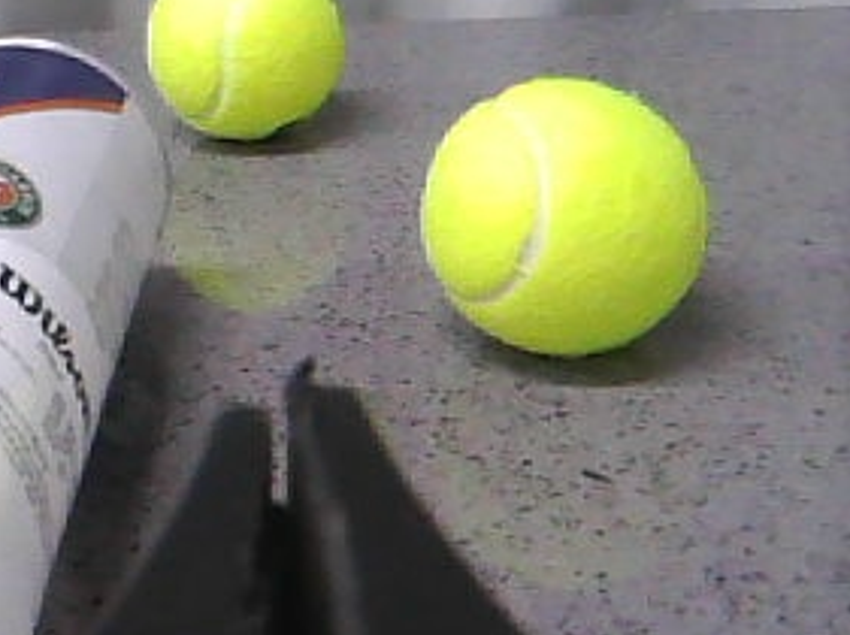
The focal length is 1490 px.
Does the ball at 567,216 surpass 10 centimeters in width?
no
